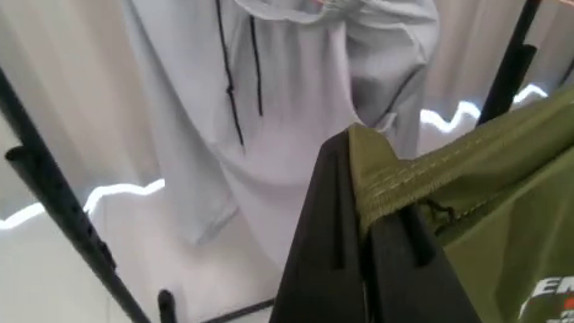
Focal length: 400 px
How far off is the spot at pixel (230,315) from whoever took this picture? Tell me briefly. 1.08 metres or so.
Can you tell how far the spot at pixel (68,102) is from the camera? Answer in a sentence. I'd say 1.14 metres.
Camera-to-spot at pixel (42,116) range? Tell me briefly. 1.14 metres or so.
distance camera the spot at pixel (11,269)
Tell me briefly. Depth: 1.19 metres.
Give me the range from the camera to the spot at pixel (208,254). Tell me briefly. Estimated at 1.21 metres.
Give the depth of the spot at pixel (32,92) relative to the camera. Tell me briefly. Estimated at 1.09 metres.
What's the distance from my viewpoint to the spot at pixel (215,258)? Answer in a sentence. It's 1.20 metres away.
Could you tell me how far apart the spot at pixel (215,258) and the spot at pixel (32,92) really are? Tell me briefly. Close to 0.67 metres.
